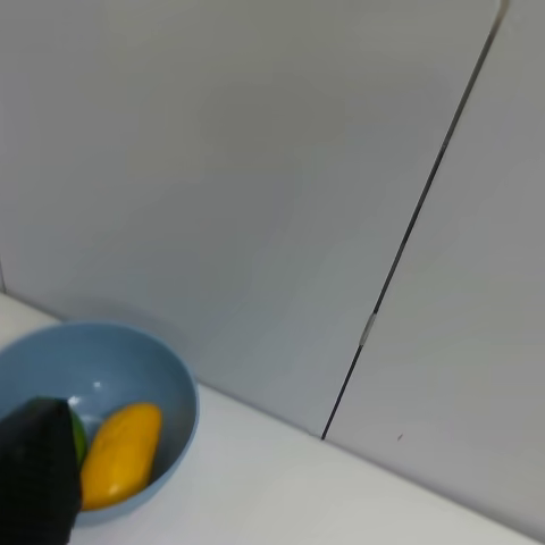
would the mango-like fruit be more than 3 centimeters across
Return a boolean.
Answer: True
